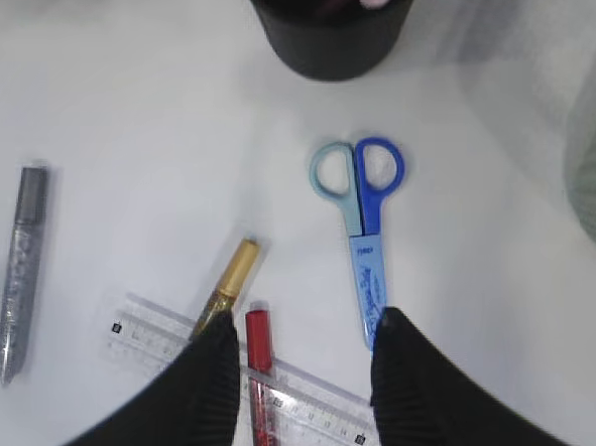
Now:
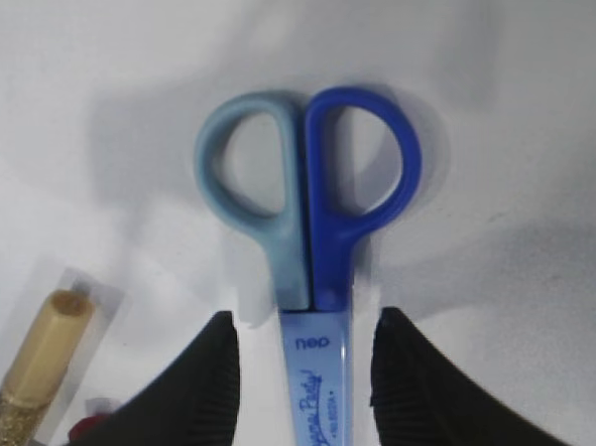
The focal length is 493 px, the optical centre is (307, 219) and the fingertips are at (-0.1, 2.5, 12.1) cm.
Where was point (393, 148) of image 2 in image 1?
[392, 161]
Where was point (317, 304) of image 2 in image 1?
[366, 232]
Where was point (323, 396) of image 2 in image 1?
[371, 279]
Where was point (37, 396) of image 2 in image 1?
[235, 291]
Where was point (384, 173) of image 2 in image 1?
[390, 168]
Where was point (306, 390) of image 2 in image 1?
[363, 276]
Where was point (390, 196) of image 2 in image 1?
[393, 181]
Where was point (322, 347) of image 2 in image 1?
[369, 252]
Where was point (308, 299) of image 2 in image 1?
[362, 230]
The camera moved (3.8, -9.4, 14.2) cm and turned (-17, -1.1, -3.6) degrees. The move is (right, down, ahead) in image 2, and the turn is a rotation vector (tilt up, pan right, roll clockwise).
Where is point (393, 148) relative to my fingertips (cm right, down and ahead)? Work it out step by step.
Match in image 1: (392, 161)
Lens distortion: small
With the camera's turn undone = (392, 161) rotated by (17, 1.1, 3.6) degrees = (418, 9)
Parallax in y = 9 - 148 = -139 px
Pixels from centre = 9 - 219 = -210 px
Depth = (focal length × move down - pixels from centre × move ahead) / parallax = (493 × (-9.4) - (-210) × 14.2) / (-139) = (-4634.2 - (-2982)) / (-139) = -1652.2 / (-139) = 11.9 cm
Right of the camera = (x - centre x) × depth / focal length = (393 - 307) × 11.9 / 493 = 2.1 cm
Down from the camera = (y - centre y) × depth / focal length = (148 - 219) × 11.9 / 493 = -1.7 cm
From the fingertips = (right, down, depth) - fingertips = (2.1, -1.7, 11.9) - (-0.1, 2.5, 12.1) = (2.2, -4.2, -0.2) cm
Is that point where the fingertips would close? no
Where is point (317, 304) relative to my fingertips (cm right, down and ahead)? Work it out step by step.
Match in image 1: (366, 232)
Lens distortion: small
With the camera's turn undone = (366, 232) rotated by (17, 1.1, 3.6) degrees = (382, 87)
Parallax in y = 87 - 304 = -217 px
Pixels from centre = 87 - 219 = -132 px
Depth = (focal length × move down - pixels from centre × move ahead) / parallax = (493 × (-9.4) - (-132) × 14.2) / (-217) = (-4634.2 - (-1874.4)) / (-217) = -2759.8 / (-217) = 12.7 cm
Right of the camera = (x - centre x) × depth / focal length = (317 - 307) × 12.7 / 493 = 0.3 cm
Down from the camera = (y - centre y) × depth / focal length = (304 - 219) × 12.7 / 493 = 2.2 cm
From the fingertips = (right, down, depth) - fingertips = (0.3, 2.2, 12.7) - (-0.1, 2.5, 12.1) = (0.4, -0.3, 0.6) cm
Is that point where the fingertips would close? maybe
